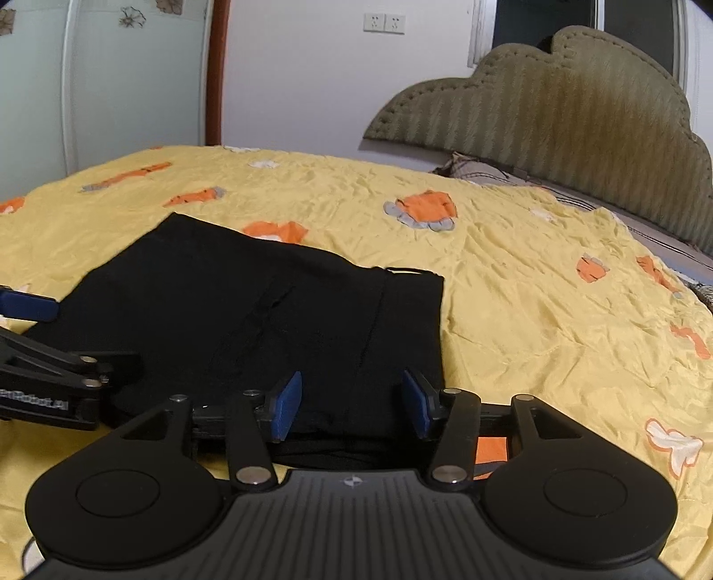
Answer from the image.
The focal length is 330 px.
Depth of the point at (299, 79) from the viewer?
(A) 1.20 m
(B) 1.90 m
A
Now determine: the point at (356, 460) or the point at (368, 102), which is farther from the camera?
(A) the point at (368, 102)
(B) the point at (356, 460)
A
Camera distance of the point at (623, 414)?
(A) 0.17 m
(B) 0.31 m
A
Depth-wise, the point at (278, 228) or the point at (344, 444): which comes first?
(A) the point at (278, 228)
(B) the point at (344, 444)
B
